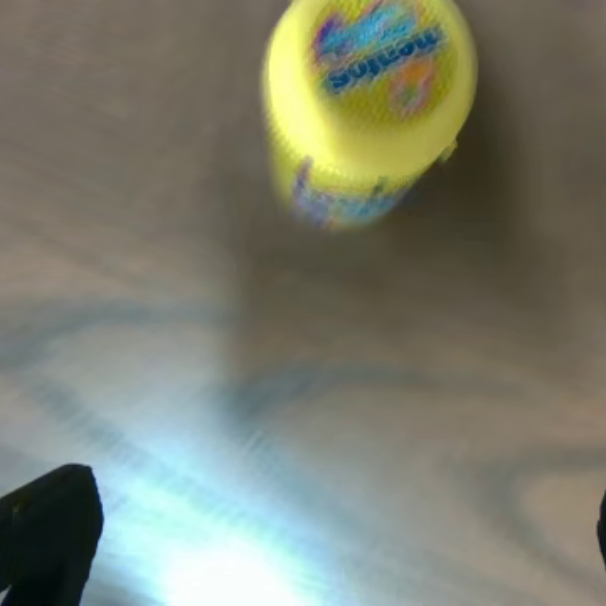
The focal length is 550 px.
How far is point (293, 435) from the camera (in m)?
0.218
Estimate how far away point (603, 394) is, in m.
0.236
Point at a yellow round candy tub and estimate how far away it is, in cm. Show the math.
Location: (369, 64)
Endpoints: (266, 114), (467, 114)
Span in the image = 467 - 266 = 201 px
Real span: about 5.3 cm
Distance from the camera = focal length * real span / span in the image = 550 * 5.3 / 201 = 14.5 cm
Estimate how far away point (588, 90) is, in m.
0.244
